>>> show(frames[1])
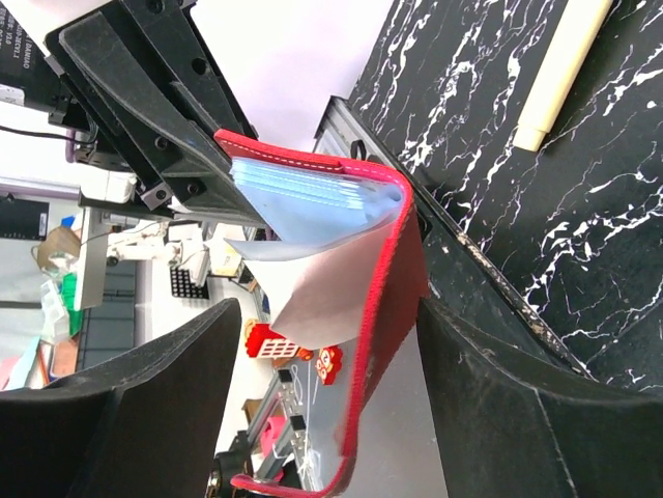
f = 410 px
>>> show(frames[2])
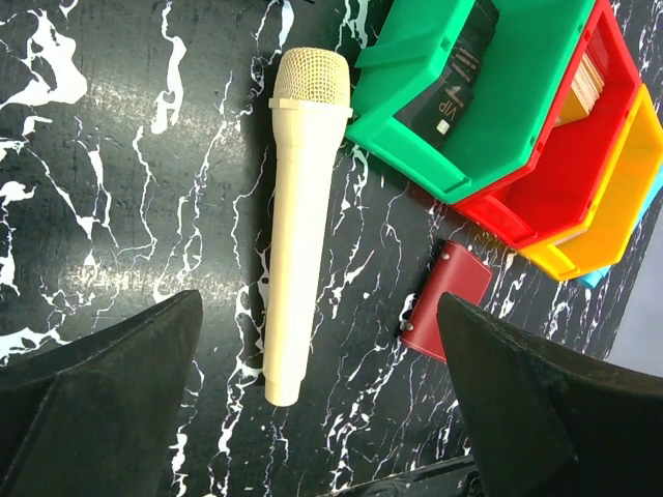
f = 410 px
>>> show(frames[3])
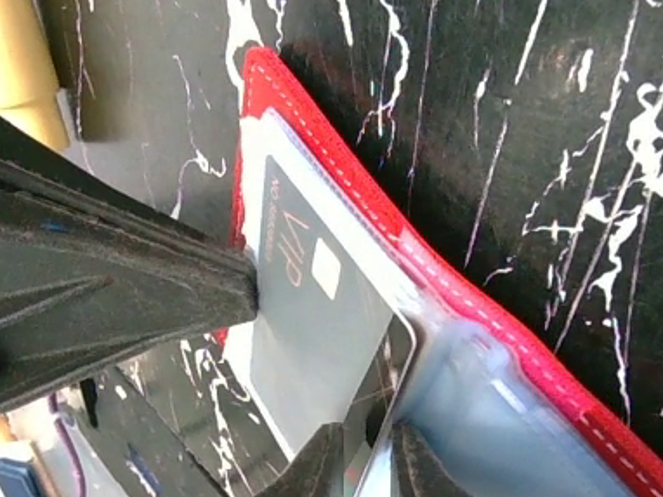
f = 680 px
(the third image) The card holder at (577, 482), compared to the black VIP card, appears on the right side in the image.
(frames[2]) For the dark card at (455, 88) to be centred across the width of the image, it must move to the left.
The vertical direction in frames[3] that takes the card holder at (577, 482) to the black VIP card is up.
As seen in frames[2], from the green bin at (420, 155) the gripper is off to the left.
